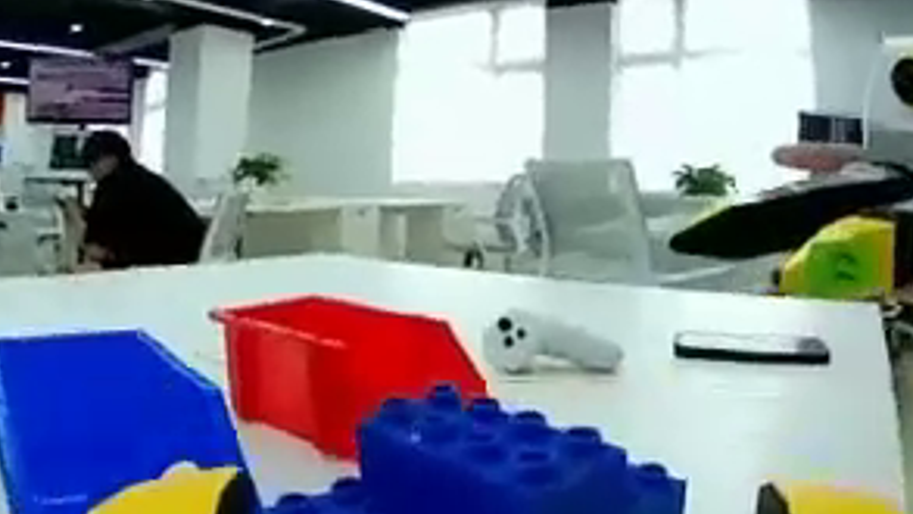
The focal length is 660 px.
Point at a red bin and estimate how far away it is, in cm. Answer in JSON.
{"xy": [316, 362], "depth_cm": 38.7}
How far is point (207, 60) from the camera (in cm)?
550.2
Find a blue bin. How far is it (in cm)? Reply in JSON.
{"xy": [95, 412], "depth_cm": 33.3}
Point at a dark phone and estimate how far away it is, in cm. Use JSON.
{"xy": [696, 347], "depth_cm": 65.5}
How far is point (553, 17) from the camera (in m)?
5.122
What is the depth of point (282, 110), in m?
5.970
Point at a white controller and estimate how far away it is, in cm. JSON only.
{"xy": [521, 341], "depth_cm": 59.3}
